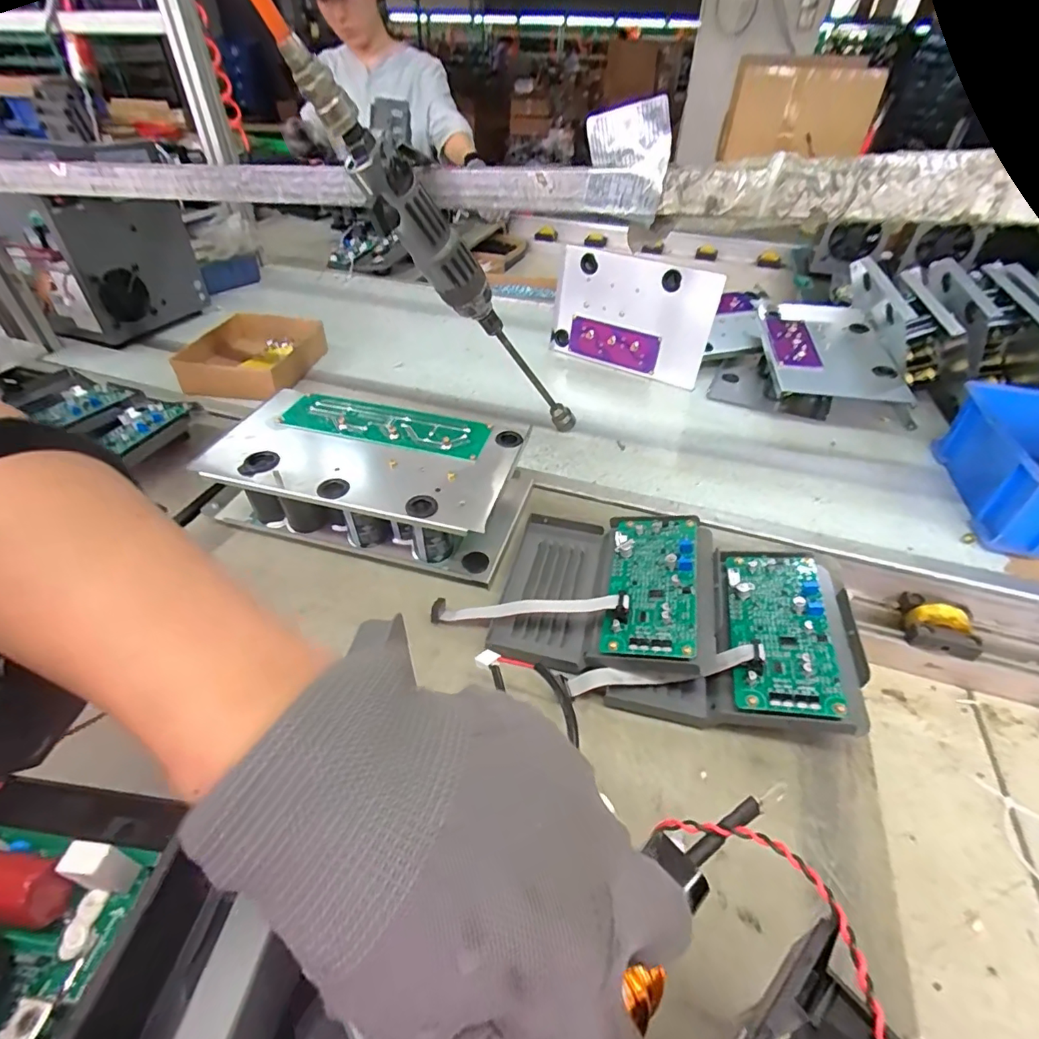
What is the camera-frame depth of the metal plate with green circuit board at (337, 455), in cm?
48.0
